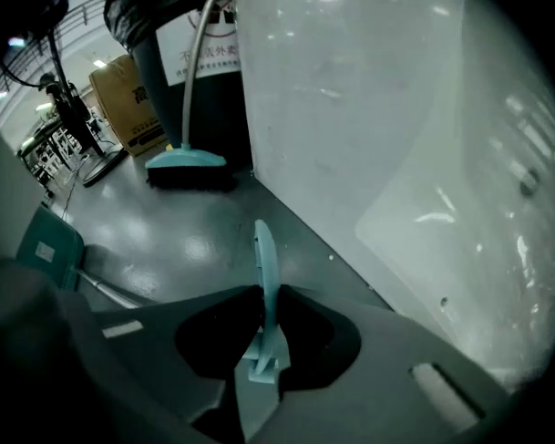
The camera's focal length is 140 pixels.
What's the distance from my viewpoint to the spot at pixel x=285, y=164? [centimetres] 24.4
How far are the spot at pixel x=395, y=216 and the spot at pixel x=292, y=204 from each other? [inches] 8.0
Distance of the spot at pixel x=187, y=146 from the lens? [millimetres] 263
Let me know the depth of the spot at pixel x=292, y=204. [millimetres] 304
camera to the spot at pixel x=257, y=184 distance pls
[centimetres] 36.9
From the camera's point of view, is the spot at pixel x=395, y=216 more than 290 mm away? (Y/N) N
